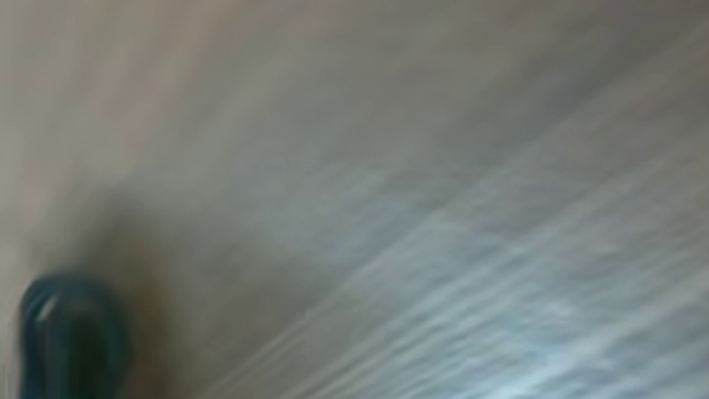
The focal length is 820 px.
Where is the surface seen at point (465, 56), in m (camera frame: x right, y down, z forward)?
(0.019, -0.024, 0.148)

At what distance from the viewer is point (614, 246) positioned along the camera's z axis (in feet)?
0.399

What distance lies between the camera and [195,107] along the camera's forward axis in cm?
22.1

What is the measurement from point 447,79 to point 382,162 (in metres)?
0.021

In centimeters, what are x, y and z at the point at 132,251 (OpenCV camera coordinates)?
(-6.8, 1.6, 24.6)

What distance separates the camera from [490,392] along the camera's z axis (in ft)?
0.445

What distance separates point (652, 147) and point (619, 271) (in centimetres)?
1.8

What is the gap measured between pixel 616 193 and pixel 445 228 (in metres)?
0.034

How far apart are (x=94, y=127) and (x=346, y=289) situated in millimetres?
146

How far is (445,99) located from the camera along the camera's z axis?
15.0 centimetres

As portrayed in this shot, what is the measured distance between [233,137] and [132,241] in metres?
0.063

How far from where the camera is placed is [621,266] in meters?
0.120

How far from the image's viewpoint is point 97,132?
274 millimetres

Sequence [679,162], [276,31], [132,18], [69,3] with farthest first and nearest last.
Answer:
[69,3] > [132,18] > [276,31] > [679,162]

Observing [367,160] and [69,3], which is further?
[69,3]

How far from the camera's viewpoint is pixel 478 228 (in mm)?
142

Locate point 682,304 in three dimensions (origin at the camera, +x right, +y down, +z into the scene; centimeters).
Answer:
(4.4, 1.4, 11.3)

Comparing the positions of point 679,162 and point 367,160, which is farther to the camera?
point 367,160

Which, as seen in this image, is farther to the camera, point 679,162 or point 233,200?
point 233,200

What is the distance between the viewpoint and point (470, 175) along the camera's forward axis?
144 millimetres

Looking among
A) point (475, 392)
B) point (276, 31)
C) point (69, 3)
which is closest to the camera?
point (475, 392)

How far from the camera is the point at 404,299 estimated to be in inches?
6.05

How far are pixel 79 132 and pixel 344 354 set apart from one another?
16.3 cm
